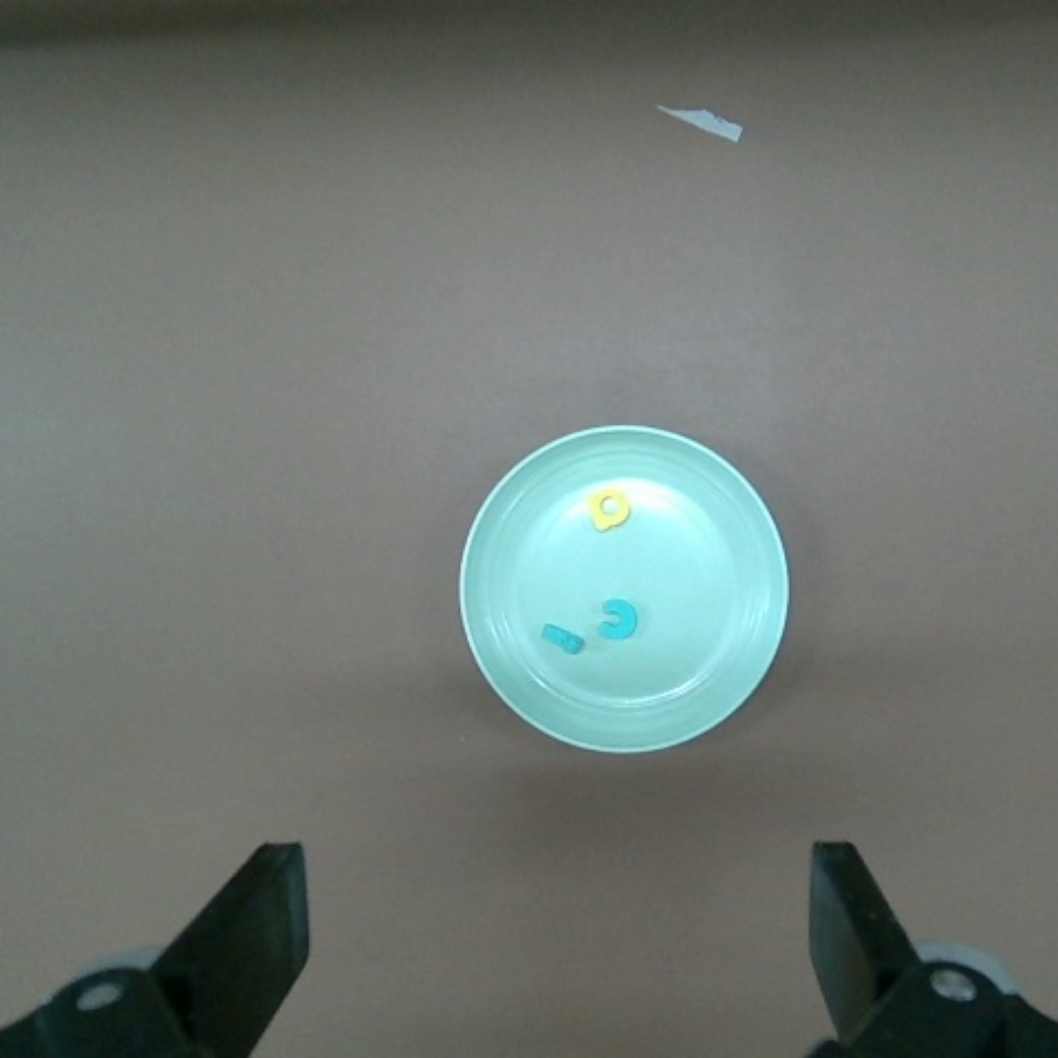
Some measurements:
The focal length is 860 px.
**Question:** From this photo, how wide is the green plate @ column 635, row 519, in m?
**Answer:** 0.197

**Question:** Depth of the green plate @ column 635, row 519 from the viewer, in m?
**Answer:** 0.532

